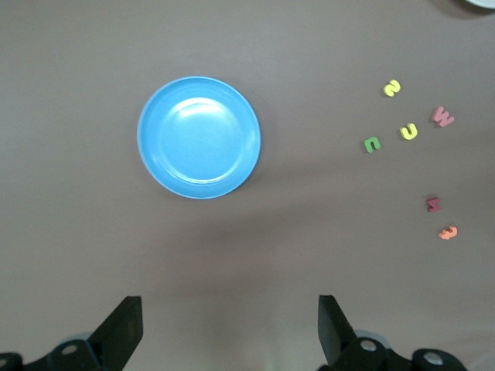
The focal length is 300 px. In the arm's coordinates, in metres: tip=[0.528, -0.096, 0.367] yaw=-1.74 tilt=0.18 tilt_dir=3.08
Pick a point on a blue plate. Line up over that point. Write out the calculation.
Blue plate: at (199, 137)
Spot straight below the gripper: (239, 169)
Error right in the image ≈ -0.065 m
Error up in the image ≈ 0.055 m
Image right, in the arm's axes = (cos(yaw), sin(yaw)) = (cos(-1.74), sin(-1.74)) = (-0.168, -0.986)
Image up, in the arm's axes = (-sin(yaw), cos(yaw)) = (0.986, -0.168)
Move = error right × image right + error up × image up = -0.065 × (-0.168, -0.986) + 0.055 × (0.986, -0.168) = (0.065, 0.055) m
Target = tip + move = (0.528, -0.096) + (0.065, 0.055) = (0.593, -0.041) m
Length of the move = √(0.065² + 0.055²) = 0.085 m
Already lined up (within 0.02 m)? 0.085 ≥ 0.02, so no
